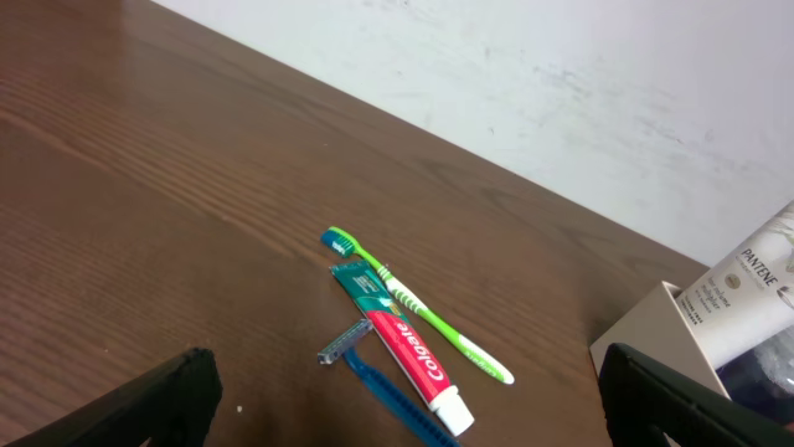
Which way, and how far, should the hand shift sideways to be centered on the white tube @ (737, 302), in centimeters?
The side offset from the fingertips to the white tube @ (737, 302) works out to 21.7 centimeters right.
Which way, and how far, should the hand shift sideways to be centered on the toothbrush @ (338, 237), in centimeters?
The side offset from the fingertips to the toothbrush @ (338, 237) works out to 5.1 centimeters left.
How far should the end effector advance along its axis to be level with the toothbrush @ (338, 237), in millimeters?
Depth-wise, along the approach, the toothbrush @ (338, 237) lies in front of the fingers by 223 millimeters.
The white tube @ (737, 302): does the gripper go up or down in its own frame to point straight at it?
For pointing at the white tube @ (737, 302), the required vertical shift in the end effector's frame is down.
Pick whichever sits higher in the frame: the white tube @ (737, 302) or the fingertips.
The white tube @ (737, 302) is higher in the frame.
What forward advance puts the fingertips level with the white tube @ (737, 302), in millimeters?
The approach depth from the fingertips to the white tube @ (737, 302) is about 138 millimeters.
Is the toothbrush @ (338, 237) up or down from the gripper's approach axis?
To aim directly at the toothbrush @ (338, 237), the end effector must shift, in its own frame, down.
